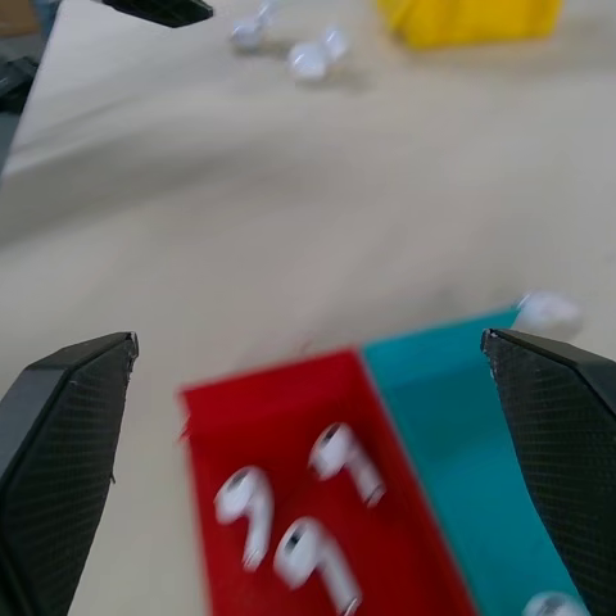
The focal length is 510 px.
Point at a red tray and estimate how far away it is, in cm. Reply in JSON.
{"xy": [334, 388], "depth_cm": 20.9}
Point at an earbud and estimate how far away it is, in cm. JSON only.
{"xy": [308, 548], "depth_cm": 16.8}
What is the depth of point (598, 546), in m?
0.069
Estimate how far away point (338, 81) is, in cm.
46.6
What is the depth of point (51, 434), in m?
0.065
